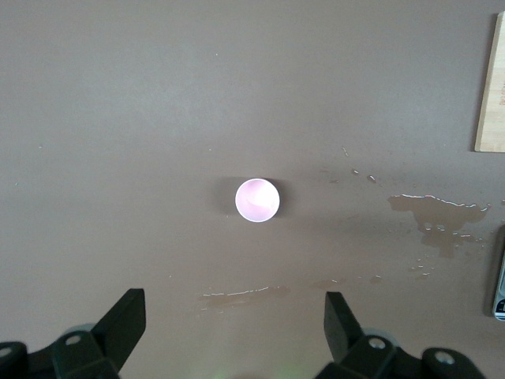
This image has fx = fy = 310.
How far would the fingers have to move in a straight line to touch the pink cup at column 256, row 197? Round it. 17 inches
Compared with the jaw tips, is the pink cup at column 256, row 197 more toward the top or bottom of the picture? top
